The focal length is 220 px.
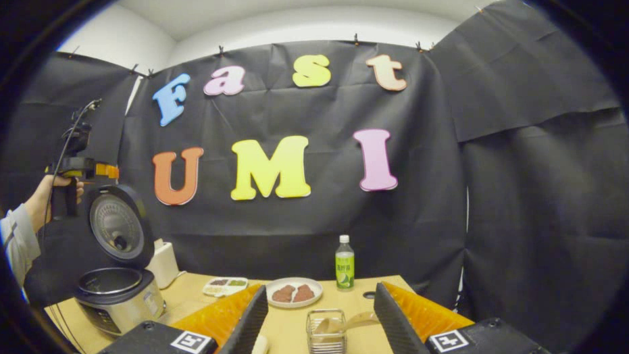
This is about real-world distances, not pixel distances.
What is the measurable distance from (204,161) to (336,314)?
863 millimetres

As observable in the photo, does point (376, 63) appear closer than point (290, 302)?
No

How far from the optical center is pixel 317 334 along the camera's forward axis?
27.3 centimetres

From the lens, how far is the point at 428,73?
0.89m

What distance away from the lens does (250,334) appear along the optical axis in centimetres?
8.2

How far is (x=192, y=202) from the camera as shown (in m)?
0.85

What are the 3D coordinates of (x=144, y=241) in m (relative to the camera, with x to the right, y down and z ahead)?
(-0.405, 0.156, 0.373)

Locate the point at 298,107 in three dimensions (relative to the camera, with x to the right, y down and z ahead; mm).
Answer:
(-72, -358, 933)

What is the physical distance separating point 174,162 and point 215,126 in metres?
0.27

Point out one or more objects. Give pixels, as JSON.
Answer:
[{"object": "small wire-mesh chopstick holder", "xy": [326, 335]}, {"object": "spoon", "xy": [352, 323]}]

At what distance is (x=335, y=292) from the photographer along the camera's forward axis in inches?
23.15

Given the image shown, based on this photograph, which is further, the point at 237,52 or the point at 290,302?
the point at 237,52

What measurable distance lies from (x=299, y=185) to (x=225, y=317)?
79.2 cm

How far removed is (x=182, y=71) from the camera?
0.95m

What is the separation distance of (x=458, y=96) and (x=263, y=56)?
3.268 ft

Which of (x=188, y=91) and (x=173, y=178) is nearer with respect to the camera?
(x=173, y=178)

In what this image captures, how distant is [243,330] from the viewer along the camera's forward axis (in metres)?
0.07

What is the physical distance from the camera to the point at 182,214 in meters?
0.83
